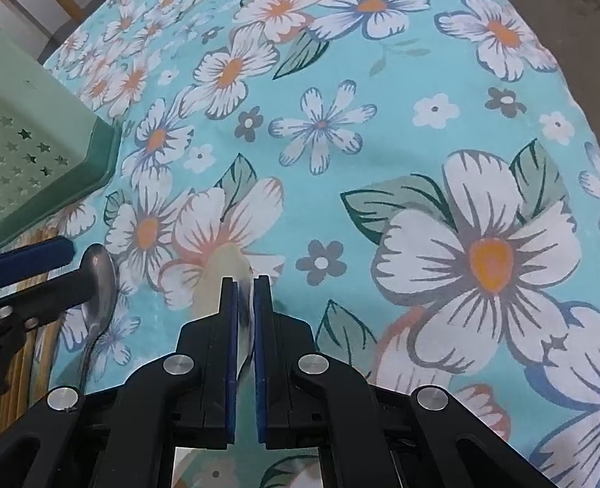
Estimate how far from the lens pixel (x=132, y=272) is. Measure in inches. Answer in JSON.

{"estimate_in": 6.9}

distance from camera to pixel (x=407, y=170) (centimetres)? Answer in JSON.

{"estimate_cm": 13.0}

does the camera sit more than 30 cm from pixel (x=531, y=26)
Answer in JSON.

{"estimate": true}

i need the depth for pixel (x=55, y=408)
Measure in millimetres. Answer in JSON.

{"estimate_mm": 59}

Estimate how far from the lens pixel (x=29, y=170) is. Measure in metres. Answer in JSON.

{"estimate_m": 0.209}

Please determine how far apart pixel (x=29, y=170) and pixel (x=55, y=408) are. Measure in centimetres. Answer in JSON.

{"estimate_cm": 21.9}

